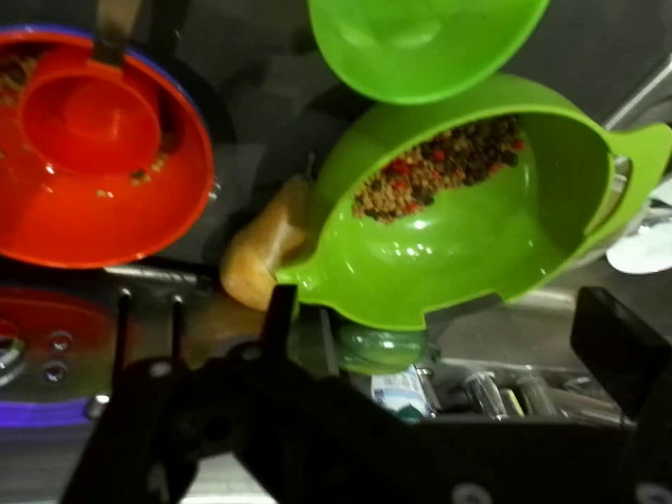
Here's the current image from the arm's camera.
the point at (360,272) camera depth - 14.8 in
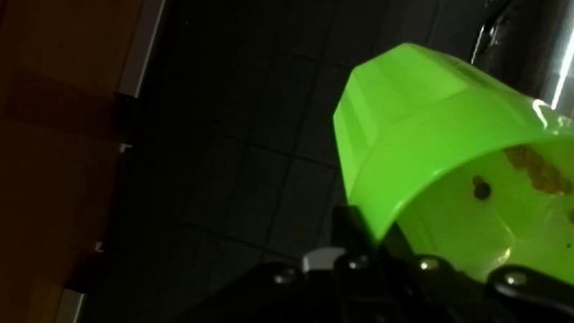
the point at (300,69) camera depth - 20.8 in
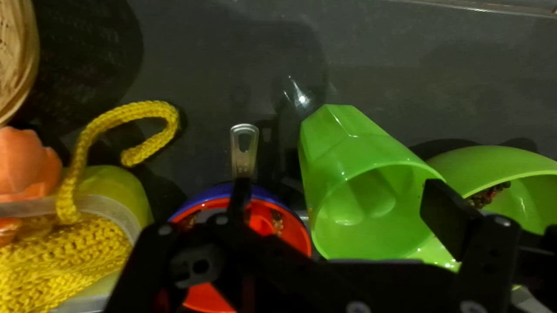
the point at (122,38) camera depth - 9.0 in
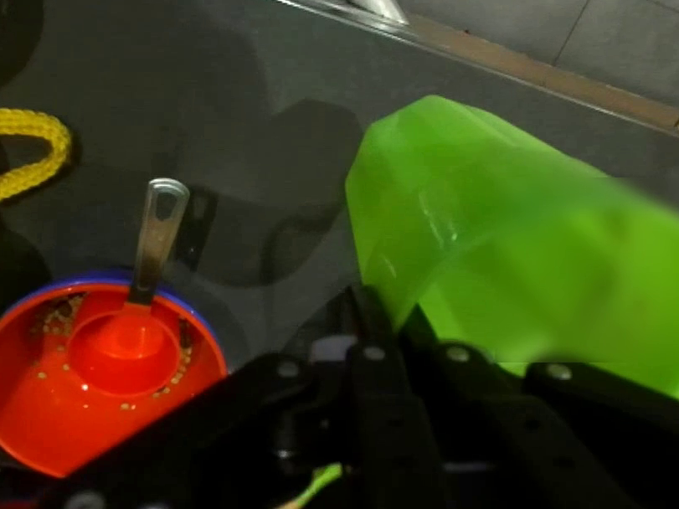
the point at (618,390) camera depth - 4.8 in
